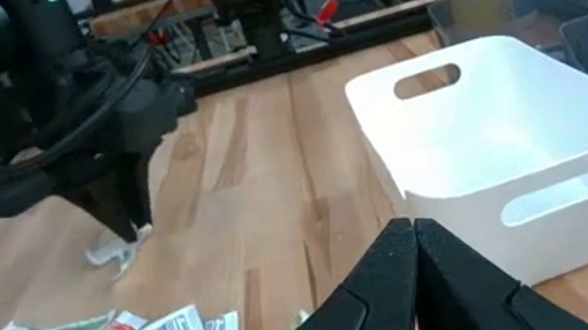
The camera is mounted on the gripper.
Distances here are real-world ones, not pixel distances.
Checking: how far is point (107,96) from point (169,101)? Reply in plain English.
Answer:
Looks like 4.2 centimetres.
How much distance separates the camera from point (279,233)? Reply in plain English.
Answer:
It's 40.6 centimetres away.
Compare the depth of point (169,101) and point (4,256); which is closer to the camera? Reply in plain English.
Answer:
Point (169,101) sits closer.
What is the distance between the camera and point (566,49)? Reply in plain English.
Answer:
I'd estimate 37.9 centimetres.
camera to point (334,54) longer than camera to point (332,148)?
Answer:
yes
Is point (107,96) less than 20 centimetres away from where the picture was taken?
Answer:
no
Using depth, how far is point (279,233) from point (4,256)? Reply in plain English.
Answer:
Estimated: 26.5 centimetres.
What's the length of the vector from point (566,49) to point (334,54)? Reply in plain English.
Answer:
The distance is about 39.1 centimetres.
